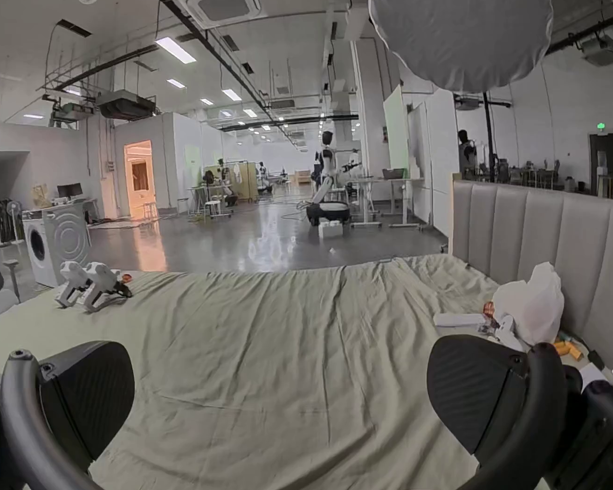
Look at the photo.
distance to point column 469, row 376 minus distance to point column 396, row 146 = -3.93 m
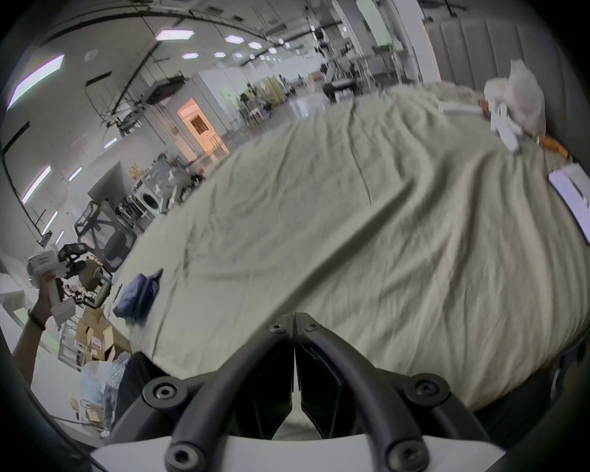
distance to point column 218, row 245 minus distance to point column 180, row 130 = -5.44 m
